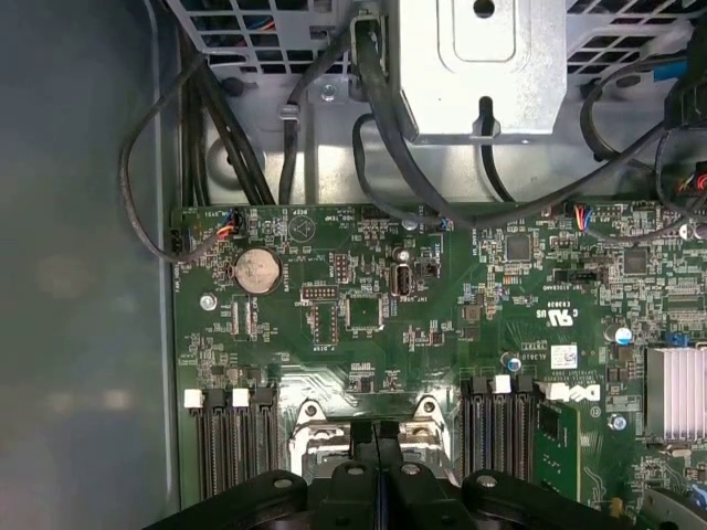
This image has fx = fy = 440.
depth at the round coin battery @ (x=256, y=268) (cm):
19.7
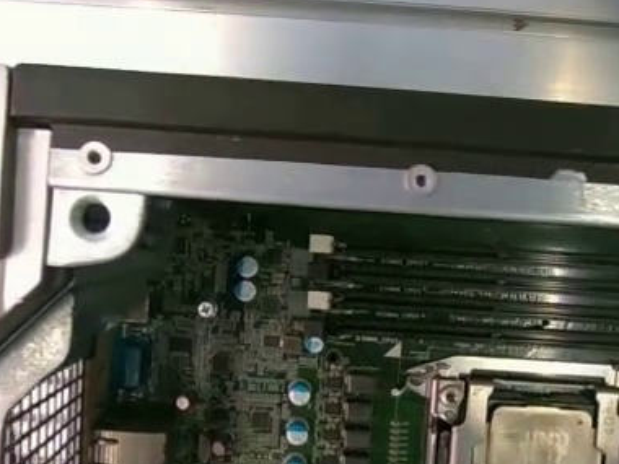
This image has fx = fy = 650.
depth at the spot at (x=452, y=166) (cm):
10.0
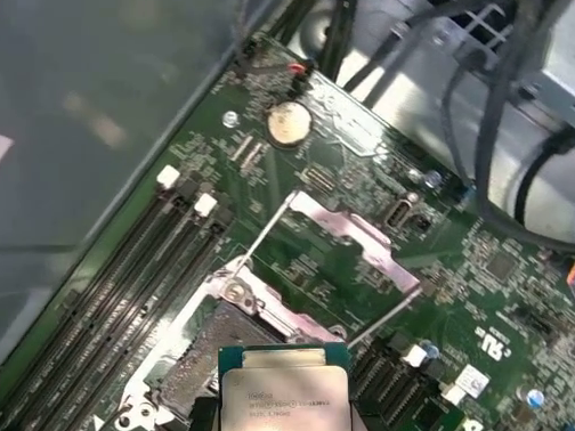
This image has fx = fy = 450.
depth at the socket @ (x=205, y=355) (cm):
20.6
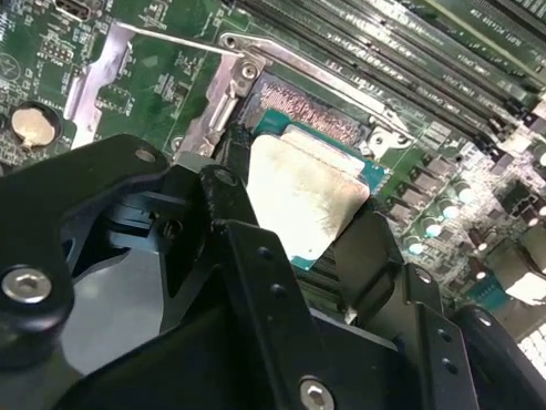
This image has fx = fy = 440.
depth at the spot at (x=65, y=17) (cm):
18.5
